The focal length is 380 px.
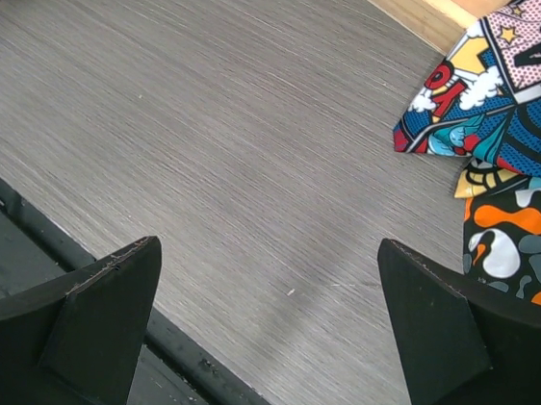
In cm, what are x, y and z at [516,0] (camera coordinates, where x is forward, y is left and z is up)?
(36.6, -24.4, 20.0)

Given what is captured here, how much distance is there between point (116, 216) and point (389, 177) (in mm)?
297

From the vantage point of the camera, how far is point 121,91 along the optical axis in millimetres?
450

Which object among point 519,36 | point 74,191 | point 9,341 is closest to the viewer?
point 9,341

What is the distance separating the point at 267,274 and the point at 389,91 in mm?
237

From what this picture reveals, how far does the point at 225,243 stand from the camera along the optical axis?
39.6cm

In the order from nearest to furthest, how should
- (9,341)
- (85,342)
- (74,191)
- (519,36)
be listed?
(9,341), (85,342), (519,36), (74,191)

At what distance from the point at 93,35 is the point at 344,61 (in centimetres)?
31.4

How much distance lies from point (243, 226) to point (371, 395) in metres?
0.20

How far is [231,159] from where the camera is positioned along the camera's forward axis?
41.4 cm

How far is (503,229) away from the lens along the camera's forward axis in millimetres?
346

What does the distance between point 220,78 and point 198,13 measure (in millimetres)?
95

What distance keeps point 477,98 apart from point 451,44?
3.18 inches

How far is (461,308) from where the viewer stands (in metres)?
0.08

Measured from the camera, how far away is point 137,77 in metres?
0.45

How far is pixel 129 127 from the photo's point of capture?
1.439 feet

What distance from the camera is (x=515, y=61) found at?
34.0 centimetres

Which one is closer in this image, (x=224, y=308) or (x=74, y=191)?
(x=224, y=308)

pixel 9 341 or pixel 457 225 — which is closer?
pixel 9 341

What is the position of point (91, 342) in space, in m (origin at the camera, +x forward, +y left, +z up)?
(0.095, 0.045, -0.035)

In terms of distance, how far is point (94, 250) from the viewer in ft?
1.35

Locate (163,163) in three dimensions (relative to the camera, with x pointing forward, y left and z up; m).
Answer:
(0.424, 0.120, 0.044)

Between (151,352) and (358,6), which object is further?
(358,6)
